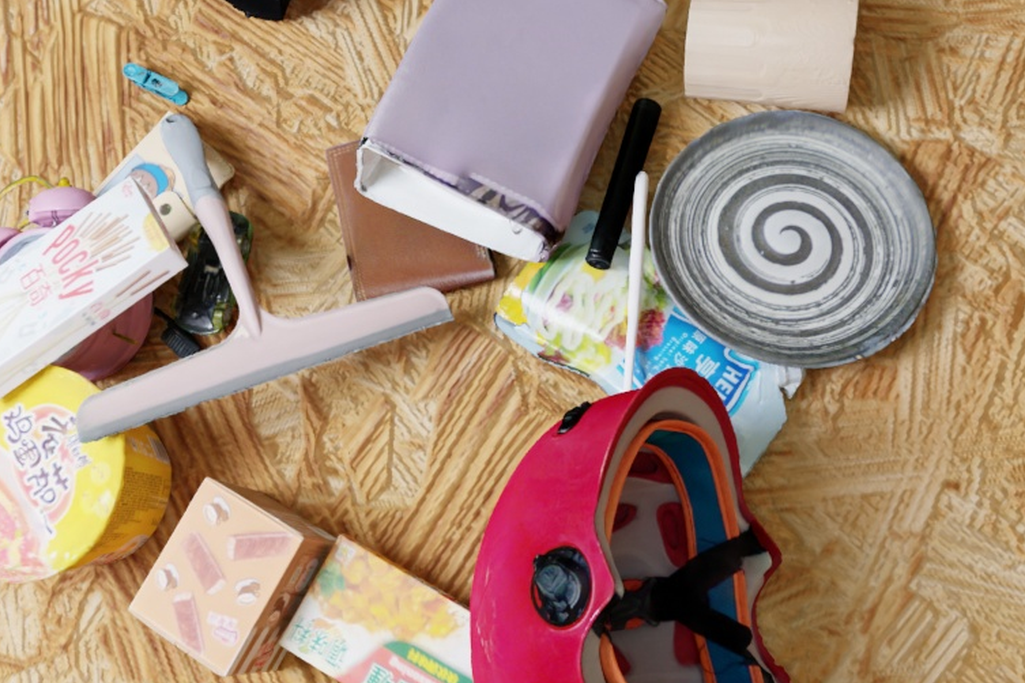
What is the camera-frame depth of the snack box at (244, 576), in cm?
79.4
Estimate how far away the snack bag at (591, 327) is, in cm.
80.6
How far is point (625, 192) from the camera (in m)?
0.82
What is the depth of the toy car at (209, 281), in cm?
89.2
